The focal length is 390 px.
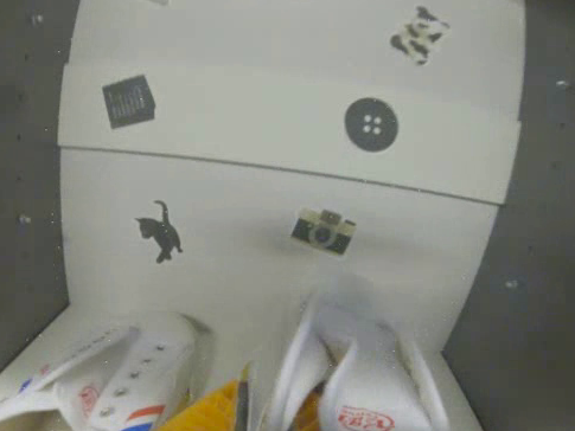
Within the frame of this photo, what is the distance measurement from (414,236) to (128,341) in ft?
0.71

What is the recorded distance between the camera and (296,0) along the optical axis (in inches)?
9.30

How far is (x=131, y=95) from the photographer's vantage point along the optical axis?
249 mm

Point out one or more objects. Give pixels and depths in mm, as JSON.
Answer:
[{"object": "step-like ledge", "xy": [291, 156], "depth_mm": 266}, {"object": "white back panel", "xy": [279, 97], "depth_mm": 255}]

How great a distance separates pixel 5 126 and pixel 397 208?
0.897ft

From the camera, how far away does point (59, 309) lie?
281 millimetres

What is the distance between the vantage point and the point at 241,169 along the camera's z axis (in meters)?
0.27

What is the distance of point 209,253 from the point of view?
0.932 ft

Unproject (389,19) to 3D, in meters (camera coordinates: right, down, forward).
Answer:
(0.076, -0.162, 0.240)

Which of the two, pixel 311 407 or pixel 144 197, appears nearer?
pixel 311 407

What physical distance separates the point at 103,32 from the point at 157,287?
233 millimetres

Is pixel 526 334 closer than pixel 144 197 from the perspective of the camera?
Yes

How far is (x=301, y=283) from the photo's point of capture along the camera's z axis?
29.2cm

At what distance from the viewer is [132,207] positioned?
0.27 metres

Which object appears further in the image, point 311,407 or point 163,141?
point 163,141

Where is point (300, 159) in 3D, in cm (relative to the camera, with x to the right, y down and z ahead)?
(0.9, -4.5, 26.6)

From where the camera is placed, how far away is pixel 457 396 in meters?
0.25

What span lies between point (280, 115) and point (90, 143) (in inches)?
5.54
